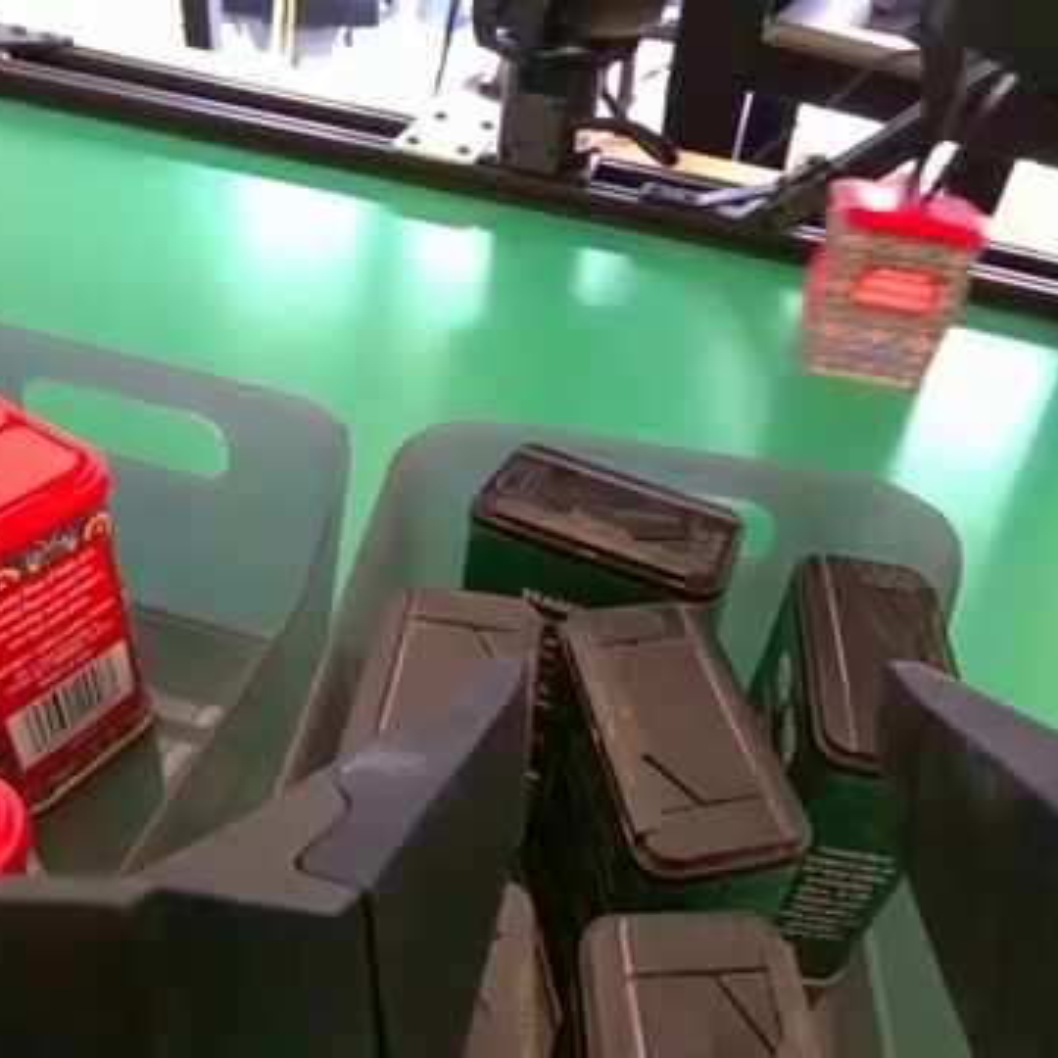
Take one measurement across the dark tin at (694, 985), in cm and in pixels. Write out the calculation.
Real size ≈ 3.0 cm
Endpoints: (580, 985), (800, 985)
Size in the image = 800 - 580 = 220 px
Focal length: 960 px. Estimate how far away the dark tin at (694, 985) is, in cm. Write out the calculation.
Distance = focal length × real size / size in the image = 960 × 3.0 / 220 = 13.1 cm
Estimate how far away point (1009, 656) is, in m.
0.32
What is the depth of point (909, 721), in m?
0.09
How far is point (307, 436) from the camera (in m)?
0.23
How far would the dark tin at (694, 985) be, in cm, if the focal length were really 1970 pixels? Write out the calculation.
Distance = focal length × real size / size in the image = 1970 × 3.0 / 220 = 26.9 cm
